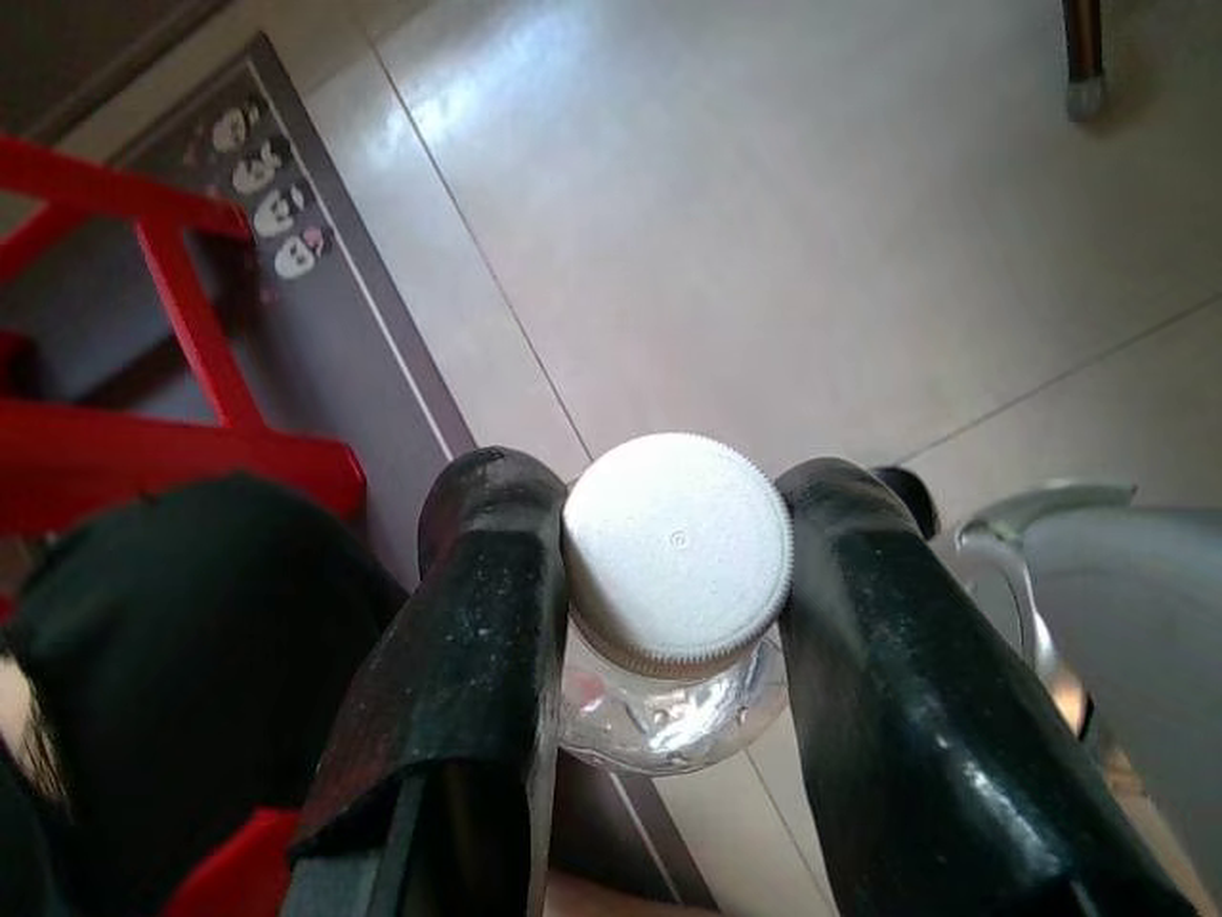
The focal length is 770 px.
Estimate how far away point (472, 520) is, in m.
0.079
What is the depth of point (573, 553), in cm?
8.6
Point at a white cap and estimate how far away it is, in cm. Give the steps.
Pixel: (676, 526)
Edge pixels: (677, 434), (677, 677)
Span in pixels = 677 - 434 = 243 px
Actual span ≈ 2.8 cm
Depth = focal length × actual span / span in pixels = 770 × 2.8 / 243 = 8.9 cm
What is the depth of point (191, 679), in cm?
27.9
